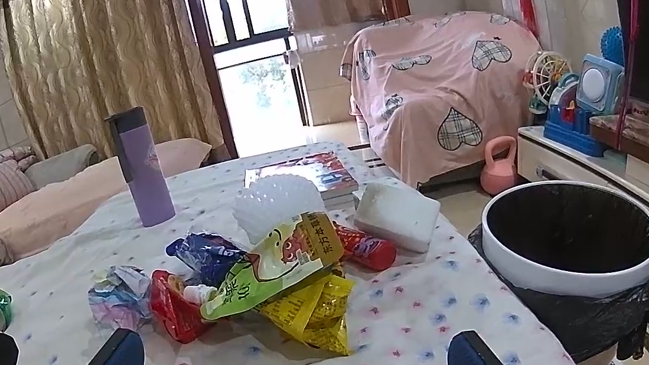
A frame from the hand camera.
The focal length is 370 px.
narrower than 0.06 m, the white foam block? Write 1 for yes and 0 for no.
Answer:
0
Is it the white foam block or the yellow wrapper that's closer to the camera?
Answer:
The yellow wrapper.
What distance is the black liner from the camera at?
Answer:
0.352 m.
